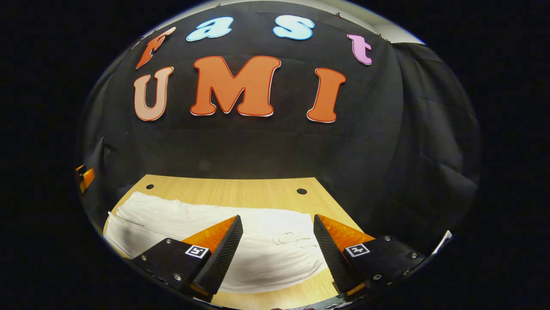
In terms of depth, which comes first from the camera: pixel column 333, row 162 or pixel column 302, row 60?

pixel column 302, row 60

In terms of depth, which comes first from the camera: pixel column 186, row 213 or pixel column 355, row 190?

pixel column 186, row 213

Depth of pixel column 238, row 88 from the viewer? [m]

0.433

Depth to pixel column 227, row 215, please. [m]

0.451

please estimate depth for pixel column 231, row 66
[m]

0.379

